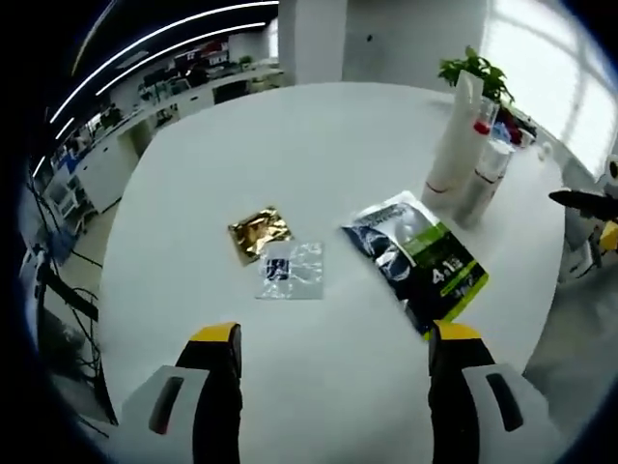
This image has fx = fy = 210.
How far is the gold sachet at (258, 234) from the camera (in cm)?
24.1
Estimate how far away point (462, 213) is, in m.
0.222
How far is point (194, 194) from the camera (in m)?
0.268
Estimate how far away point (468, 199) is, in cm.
20.4
